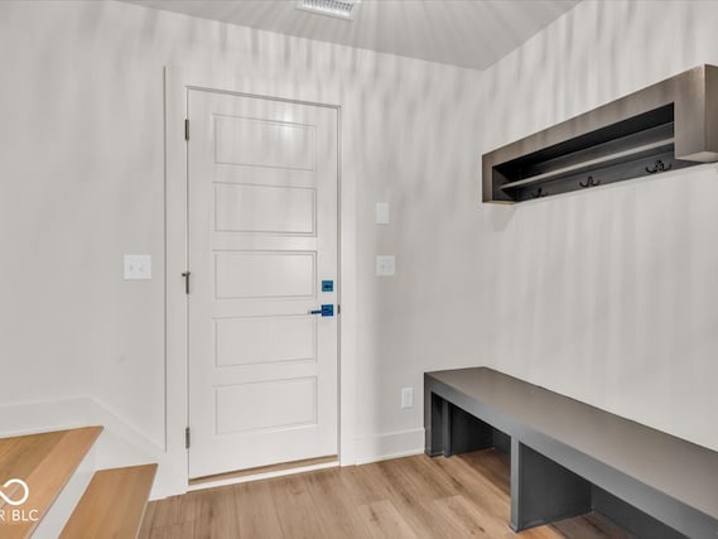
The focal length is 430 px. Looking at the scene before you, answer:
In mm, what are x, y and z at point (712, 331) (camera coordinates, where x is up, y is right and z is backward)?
(-236, 1348, -1694)

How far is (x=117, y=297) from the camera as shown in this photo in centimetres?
214

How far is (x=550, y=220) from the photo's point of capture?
244cm

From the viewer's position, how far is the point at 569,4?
2253mm

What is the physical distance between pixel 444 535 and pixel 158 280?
1842mm

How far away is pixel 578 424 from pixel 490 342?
1018 mm

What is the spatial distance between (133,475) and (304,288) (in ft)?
4.22

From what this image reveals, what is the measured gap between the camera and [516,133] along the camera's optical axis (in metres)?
2.70

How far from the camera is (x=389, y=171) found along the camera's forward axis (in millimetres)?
2714

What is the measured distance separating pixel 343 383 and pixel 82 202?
5.62 ft

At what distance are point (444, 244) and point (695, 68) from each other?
60.6 inches

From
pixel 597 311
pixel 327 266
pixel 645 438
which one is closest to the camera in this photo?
pixel 645 438

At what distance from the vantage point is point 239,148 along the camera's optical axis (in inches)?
93.9

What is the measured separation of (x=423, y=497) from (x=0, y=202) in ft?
8.28

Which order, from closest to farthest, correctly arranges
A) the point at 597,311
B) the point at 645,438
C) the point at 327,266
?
the point at 645,438, the point at 597,311, the point at 327,266

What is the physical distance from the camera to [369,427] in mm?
2658

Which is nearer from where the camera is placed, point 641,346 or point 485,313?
point 641,346

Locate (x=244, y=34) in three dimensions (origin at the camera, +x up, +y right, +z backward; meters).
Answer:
(1.31, -0.64, -2.37)

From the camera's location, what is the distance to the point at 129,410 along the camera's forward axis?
2156 millimetres

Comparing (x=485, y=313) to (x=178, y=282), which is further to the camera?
(x=485, y=313)

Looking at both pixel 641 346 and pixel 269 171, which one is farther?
pixel 269 171

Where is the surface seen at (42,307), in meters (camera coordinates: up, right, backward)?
(-0.18, -1.53, -2.02)

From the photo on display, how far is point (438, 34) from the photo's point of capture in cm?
252
